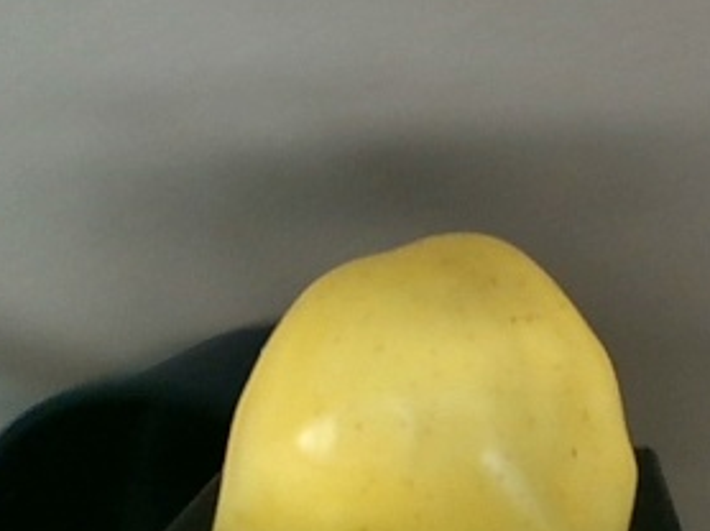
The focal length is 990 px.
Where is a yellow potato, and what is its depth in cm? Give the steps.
Pixel: (425, 506)
Edges: (223, 491), (634, 491)
Span in the image = 634 - 223 = 411 px
True span ≈ 5.6 cm
Distance = focal length * true span / span in the image = 990 * 5.6 / 411 = 13.5 cm
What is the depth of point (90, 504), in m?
0.333
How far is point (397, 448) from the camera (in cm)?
12.9
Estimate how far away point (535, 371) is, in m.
0.137
